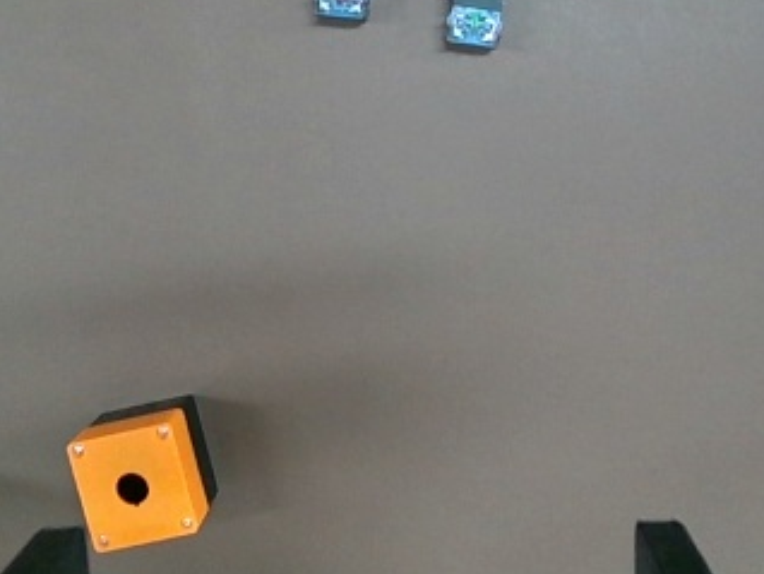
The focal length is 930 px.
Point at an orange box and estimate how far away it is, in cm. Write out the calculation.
Pixel: (142, 474)
Edge pixels: (77, 491), (207, 459)
Span in pixels = √((207 - 77)² + (491 - 459)²) = 134 px
Physical span ≈ 8.7 cm
Distance = focal length × physical span / span in pixels = 930 × 8.7 / 134 = 60.4 cm
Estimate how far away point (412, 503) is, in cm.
67.6
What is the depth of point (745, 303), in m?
0.660
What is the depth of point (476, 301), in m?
0.661
